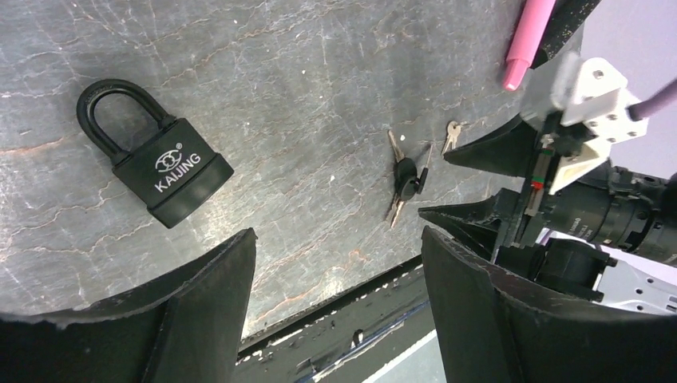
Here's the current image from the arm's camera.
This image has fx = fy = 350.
Prompt: Rotate the picture 90 degrees clockwise. Does the key @ (454,127) end up above or below the shackle? Answer in JSON.
Response: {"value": "below"}

Prompt: If the arm picks up objects in order from the left of the image to the right, which does it grab first, the shackle or the key @ (454,127)? Answer in JSON.
Response: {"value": "the shackle"}

Prompt: Would the black padlock appear on the left or right if this photo were shown mirrored? Answer in JSON.
Response: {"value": "right"}

Prompt: Suppose the picture is rotated 360 degrees. Which side of the gripper would the black padlock then be on, right or left? Answer in JSON.
Response: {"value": "left"}

Prompt: Which would a tape measure from the camera show a smaller reading for, the key @ (454,127) or the black padlock? Answer in JSON.
Response: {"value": "the black padlock"}

Prompt: If a lamp at the camera lit two equally pale objects, which would get more light, the key @ (454,127) or the black padlock? Answer in JSON.
Response: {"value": "the black padlock"}

